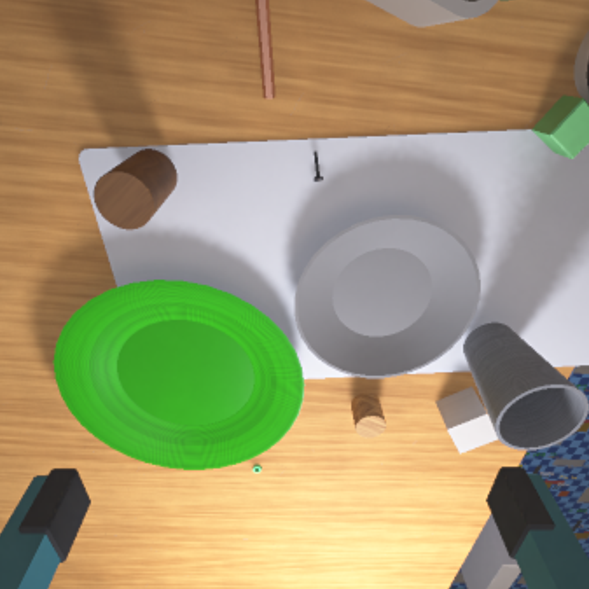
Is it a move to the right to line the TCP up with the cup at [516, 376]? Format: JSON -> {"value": true}
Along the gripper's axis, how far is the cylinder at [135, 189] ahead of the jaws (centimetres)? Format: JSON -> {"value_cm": 20}
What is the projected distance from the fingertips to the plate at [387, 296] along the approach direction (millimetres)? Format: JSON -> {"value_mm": 272}
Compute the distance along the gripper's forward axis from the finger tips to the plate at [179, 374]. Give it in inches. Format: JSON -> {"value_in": 11}
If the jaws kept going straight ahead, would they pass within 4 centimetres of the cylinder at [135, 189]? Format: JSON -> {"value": false}
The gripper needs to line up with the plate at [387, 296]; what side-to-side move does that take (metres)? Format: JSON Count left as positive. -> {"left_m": -0.08}
